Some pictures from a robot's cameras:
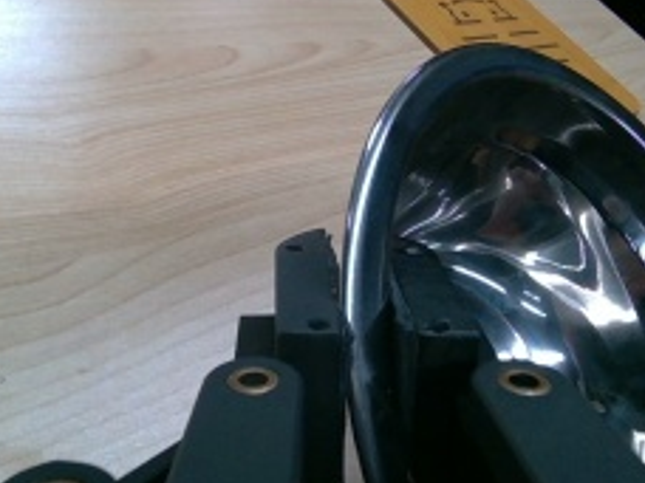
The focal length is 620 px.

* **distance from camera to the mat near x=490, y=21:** 403 mm
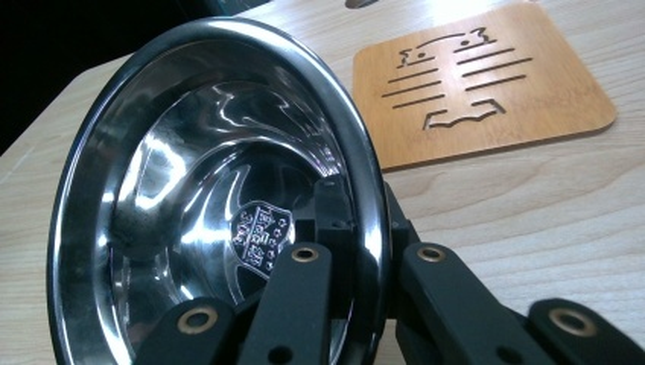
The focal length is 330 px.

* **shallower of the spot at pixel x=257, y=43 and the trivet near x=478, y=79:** the spot at pixel x=257, y=43
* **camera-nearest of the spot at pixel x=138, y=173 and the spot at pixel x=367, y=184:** the spot at pixel x=367, y=184
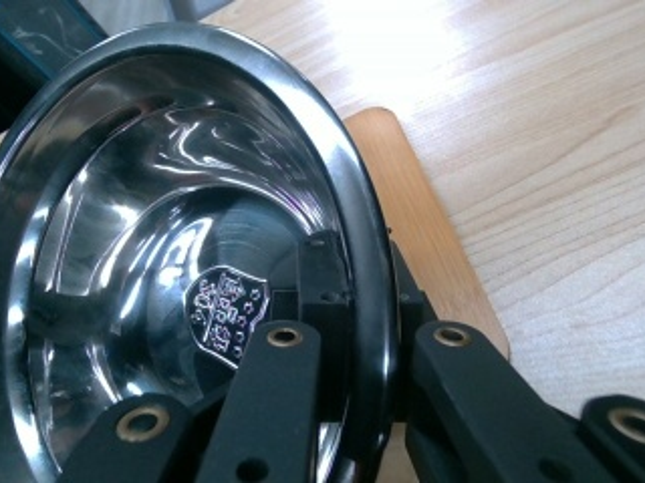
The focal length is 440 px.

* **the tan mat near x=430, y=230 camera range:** 170 mm
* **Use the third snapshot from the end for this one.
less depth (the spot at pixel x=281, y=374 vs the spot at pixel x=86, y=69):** the spot at pixel x=281, y=374
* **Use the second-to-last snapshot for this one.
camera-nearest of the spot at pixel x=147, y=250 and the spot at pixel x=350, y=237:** the spot at pixel x=350, y=237
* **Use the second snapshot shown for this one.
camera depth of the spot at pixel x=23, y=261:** 292 mm
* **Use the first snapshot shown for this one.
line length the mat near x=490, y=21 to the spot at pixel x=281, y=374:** 383 mm
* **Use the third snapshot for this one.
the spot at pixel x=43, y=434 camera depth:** 144 mm
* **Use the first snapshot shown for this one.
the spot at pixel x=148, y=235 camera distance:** 201 mm
